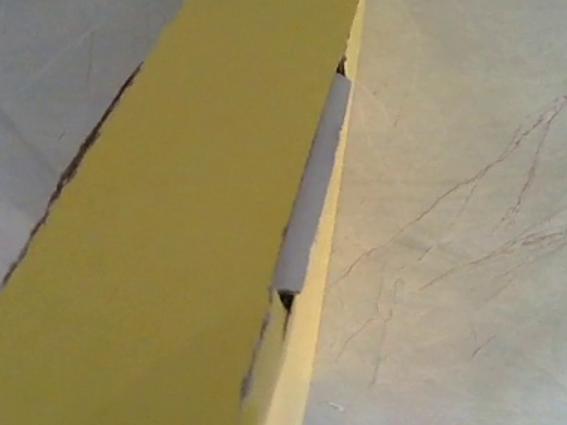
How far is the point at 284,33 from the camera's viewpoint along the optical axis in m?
0.107

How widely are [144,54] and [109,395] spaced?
121mm

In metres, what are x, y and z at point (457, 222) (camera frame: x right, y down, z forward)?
(0.050, 0.003, 0.182)

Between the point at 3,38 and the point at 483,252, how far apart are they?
0.159 metres

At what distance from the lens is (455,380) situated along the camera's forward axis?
0.801 ft

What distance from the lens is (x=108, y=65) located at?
168mm

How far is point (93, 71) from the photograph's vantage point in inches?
6.73

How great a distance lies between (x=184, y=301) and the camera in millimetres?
71

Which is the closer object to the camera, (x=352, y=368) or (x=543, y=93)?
(x=543, y=93)

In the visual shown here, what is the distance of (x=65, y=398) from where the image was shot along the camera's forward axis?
0.205 feet

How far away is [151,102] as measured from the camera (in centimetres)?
9.1

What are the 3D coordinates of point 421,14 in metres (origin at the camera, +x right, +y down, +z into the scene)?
(0.030, -0.044, 0.138)

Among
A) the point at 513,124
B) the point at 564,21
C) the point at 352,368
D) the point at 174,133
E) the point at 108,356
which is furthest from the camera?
the point at 352,368

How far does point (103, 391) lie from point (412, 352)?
7.53 inches

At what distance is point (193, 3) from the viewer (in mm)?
109

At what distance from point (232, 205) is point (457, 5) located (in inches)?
3.25

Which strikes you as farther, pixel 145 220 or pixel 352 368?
pixel 352 368

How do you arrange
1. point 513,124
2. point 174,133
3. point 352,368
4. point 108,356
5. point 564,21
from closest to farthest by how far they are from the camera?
point 108,356, point 174,133, point 564,21, point 513,124, point 352,368

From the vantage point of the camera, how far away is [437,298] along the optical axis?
0.210m

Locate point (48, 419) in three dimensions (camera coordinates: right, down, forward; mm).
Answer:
(-26, 23, 61)

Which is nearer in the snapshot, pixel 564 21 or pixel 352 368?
pixel 564 21

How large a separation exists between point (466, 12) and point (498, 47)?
0.037 feet
